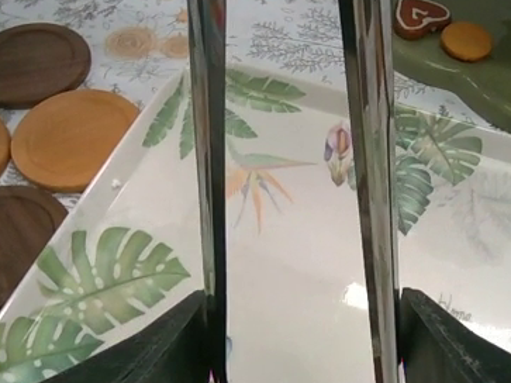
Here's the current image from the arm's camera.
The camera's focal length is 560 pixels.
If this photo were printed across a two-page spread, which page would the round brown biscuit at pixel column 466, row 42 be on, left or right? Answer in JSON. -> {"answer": "right"}
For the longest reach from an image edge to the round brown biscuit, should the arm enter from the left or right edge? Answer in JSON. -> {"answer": "left"}
